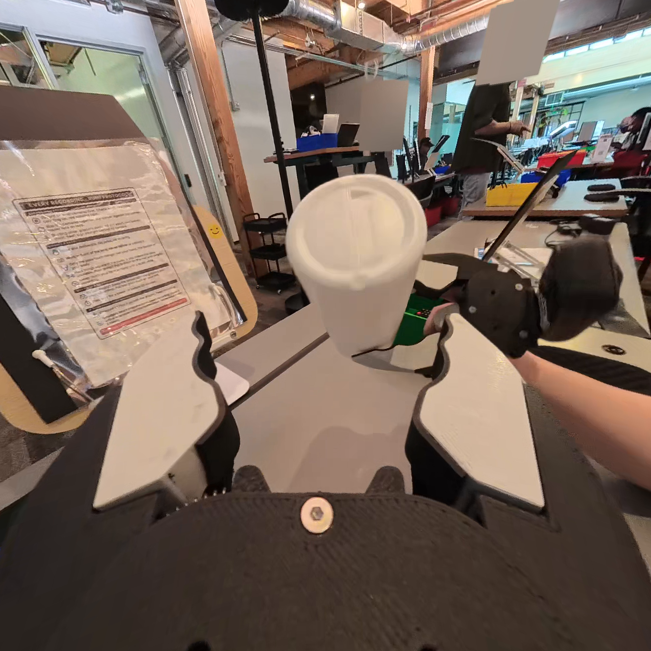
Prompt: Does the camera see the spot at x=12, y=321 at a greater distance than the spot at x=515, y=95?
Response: no

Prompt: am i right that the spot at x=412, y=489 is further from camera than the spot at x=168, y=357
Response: yes

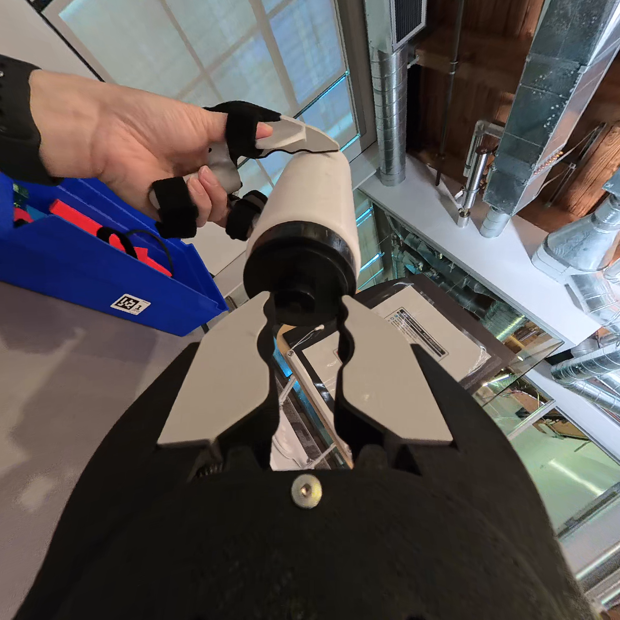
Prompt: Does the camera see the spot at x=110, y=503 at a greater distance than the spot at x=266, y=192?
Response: no

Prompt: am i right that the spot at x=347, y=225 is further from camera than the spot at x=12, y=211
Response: no

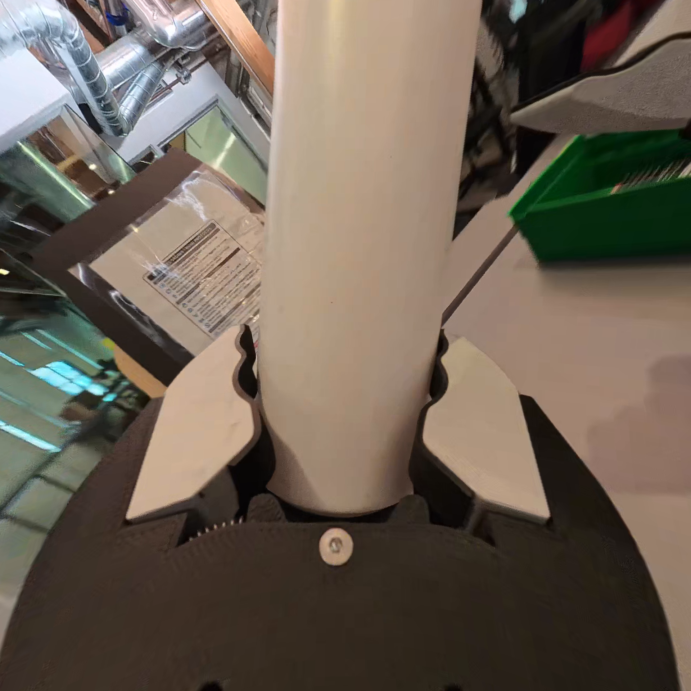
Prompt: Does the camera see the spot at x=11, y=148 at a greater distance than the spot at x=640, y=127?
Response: yes

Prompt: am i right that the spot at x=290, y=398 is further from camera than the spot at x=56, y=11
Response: no

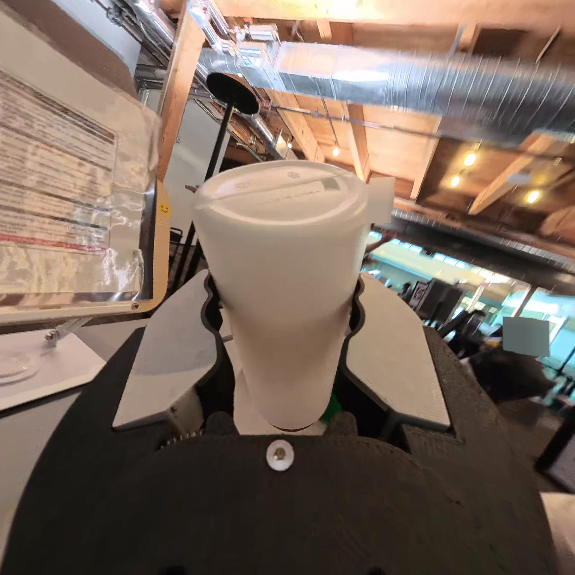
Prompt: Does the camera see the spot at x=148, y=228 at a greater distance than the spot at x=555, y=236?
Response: no

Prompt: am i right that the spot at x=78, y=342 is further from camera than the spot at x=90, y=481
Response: yes

